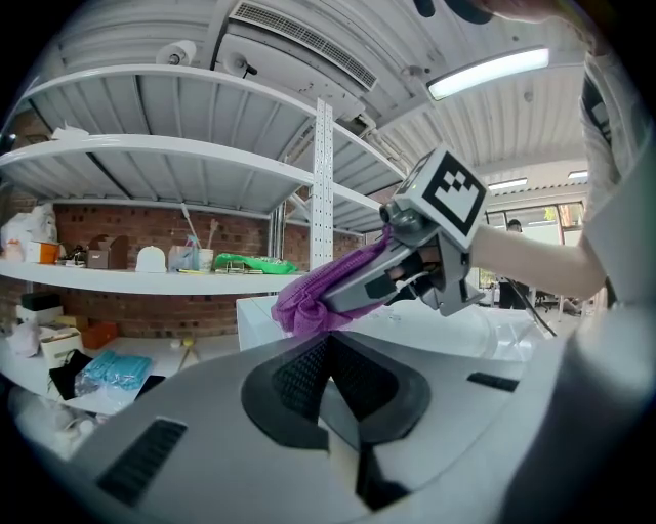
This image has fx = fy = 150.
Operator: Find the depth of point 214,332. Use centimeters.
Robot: Approximately 86.2 cm.
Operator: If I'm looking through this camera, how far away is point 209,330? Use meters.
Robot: The depth is 0.843 m.
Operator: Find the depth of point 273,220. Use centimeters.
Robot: The camera is 107.1 cm from point 273,220.
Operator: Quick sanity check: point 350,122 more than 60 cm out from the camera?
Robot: Yep
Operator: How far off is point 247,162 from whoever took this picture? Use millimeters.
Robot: 436 mm.
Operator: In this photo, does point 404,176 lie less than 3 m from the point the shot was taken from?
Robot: Yep
